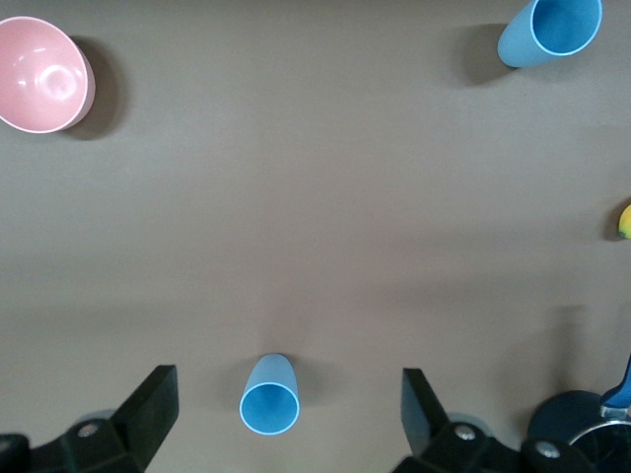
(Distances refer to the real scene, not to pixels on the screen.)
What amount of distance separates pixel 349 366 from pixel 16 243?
1.765 feet

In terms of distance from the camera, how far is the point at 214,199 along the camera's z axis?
553 mm

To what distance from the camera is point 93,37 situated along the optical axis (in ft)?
1.672

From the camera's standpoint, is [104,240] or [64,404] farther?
[64,404]

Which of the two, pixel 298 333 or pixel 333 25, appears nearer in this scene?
pixel 333 25

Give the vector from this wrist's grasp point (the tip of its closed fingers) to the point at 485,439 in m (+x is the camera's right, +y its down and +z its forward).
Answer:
(0.056, -0.006, -0.062)

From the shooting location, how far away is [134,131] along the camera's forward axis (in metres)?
0.534

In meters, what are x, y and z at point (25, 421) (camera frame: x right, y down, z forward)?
(-0.479, 0.300, 0.619)

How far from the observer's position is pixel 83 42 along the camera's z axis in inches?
20.10

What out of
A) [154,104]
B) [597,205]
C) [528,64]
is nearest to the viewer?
[528,64]

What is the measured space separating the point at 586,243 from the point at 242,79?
56.2 centimetres

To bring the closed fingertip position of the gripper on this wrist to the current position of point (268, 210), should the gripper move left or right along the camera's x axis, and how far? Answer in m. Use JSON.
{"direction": "left", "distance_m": 0.061}

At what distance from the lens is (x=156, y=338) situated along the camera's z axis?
1.949ft

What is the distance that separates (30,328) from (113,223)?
0.729 ft

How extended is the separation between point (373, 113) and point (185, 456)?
0.628 m

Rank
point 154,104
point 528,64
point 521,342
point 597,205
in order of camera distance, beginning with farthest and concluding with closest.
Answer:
point 521,342 → point 597,205 → point 154,104 → point 528,64

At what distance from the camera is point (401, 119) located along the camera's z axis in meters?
0.535

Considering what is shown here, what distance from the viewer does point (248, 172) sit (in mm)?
547

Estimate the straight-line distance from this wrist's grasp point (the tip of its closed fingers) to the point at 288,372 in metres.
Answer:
0.412

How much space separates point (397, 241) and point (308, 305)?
16.7cm

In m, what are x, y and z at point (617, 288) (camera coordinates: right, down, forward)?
(0.467, 0.078, 0.588)

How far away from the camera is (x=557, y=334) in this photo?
23.70 inches

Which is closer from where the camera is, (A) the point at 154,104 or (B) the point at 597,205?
(A) the point at 154,104

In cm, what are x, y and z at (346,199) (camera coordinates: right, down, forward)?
(4.1, -5.6, 55.6)

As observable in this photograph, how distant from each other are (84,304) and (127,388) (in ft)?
0.500

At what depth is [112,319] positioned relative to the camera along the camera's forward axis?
587 millimetres

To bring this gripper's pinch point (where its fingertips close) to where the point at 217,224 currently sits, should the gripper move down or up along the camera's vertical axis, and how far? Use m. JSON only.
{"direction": "up", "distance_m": 0.080}
